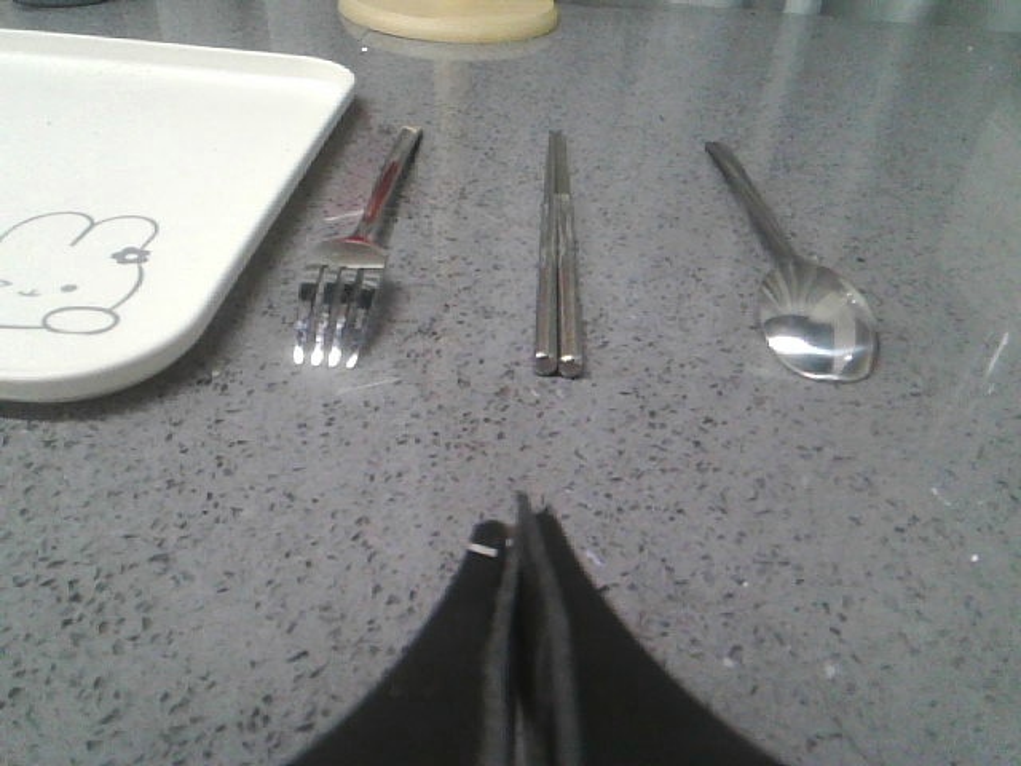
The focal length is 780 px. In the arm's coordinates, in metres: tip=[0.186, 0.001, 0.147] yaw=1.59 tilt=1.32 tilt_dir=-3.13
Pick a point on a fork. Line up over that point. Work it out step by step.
Fork: pixel (359, 254)
Going straight down, the gripper lands at: (521, 733)
Error right in the picture: about -0.048 m
Error up in the picture: about 0.141 m
Picture right, in the arm's axes = (cos(yaw), sin(yaw)) = (cos(1.59), sin(1.59)) = (-0.019, 1.000)
Picture up, in the arm's axes = (-sin(yaw), cos(yaw)) = (-1.000, -0.019)
Move = error right * picture right + error up * picture up = -0.048 * (-0.019, 1.000) + 0.141 * (-1.000, -0.019) = (-0.140, -0.051) m
New position = tip + move = (0.186, 0.001) + (-0.140, -0.051) = (0.046, -0.050) m
Distance to move = sqrt((-0.140)^2 + (-0.051)^2) = 0.149 m
Lined up to begin with (within 0.02 m)? 0.149 >= 0.02, so no
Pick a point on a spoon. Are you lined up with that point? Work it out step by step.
Spoon: pixel (798, 276)
Going straight down, the gripper lands at: (521, 733)
Error right in the picture: about 0.098 m
Error up in the picture: about 0.164 m
Picture right, in the arm's axes = (cos(yaw), sin(yaw)) = (cos(1.59), sin(1.59)) = (-0.019, 1.000)
Picture up, in the arm's axes = (-sin(yaw), cos(yaw)) = (-1.000, -0.019)
Move = error right * picture right + error up * picture up = 0.098 * (-0.019, 1.000) + 0.164 * (-1.000, -0.019) = (-0.166, 0.095) m
New position = tip + move = (0.186, 0.001) + (-0.166, 0.095) = (0.020, 0.096) m
Distance to move = sqrt((-0.166)^2 + 0.095^2) = 0.191 m
Lined up (within 0.02 m)? 0.191 >= 0.02, so no
